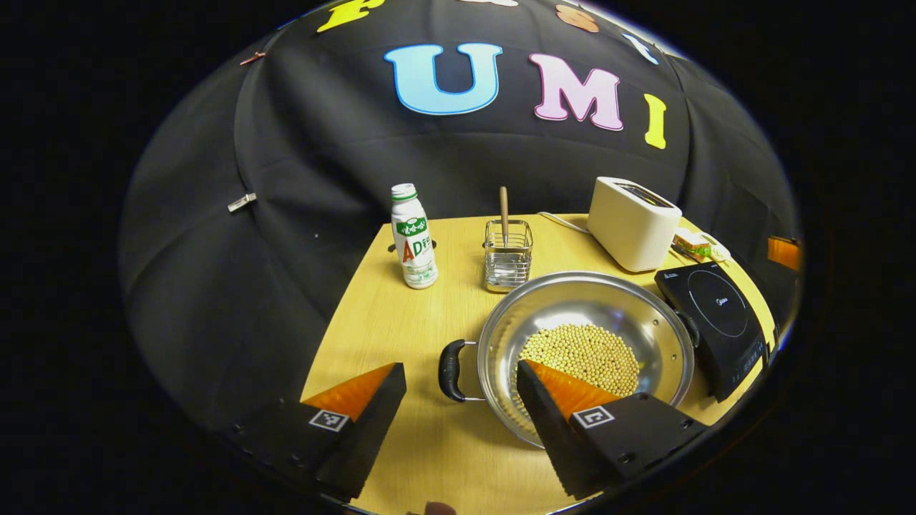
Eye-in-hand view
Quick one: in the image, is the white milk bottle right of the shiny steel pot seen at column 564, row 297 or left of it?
left
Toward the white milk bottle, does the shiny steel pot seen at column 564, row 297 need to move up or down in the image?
up
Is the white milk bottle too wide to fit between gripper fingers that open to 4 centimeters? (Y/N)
Y
